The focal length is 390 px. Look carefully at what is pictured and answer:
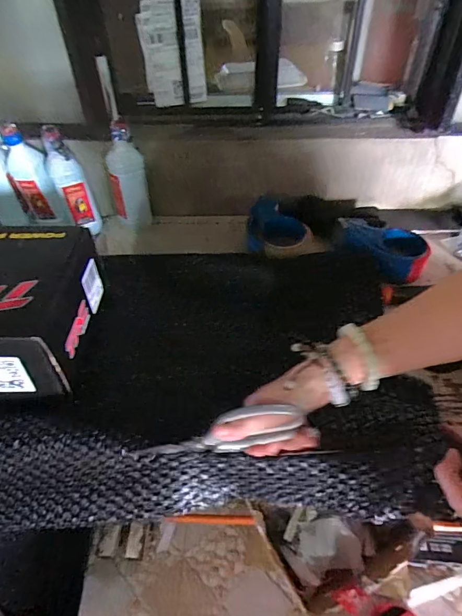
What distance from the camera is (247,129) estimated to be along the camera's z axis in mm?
754

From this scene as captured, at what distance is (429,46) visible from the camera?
71.0cm

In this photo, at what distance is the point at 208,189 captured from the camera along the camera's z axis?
2.632 feet

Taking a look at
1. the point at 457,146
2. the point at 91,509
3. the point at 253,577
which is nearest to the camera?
the point at 91,509

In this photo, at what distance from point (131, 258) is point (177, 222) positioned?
16.9cm

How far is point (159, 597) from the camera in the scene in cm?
102.9

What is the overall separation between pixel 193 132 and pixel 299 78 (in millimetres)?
259

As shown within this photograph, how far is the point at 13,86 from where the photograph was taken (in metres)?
0.670

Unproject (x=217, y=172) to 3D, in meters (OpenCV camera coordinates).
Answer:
(-0.027, -0.267, 0.772)

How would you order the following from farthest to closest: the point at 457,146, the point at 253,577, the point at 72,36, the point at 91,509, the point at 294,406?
the point at 253,577
the point at 457,146
the point at 72,36
the point at 91,509
the point at 294,406

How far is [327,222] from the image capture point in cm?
83.9

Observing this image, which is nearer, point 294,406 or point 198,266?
point 294,406

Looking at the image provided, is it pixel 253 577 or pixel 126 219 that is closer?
pixel 126 219

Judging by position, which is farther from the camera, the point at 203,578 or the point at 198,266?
the point at 203,578

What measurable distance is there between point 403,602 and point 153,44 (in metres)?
1.379

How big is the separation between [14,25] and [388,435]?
2.557 feet

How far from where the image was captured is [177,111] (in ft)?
2.550

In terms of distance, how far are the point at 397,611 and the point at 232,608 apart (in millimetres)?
414

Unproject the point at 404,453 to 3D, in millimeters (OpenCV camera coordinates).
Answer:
(179, 150, 406)

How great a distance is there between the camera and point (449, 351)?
356 mm

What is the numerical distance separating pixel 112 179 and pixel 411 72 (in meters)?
0.634

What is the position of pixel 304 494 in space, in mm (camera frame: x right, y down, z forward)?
(78, 198, 416)

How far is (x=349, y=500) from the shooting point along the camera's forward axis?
0.406 m
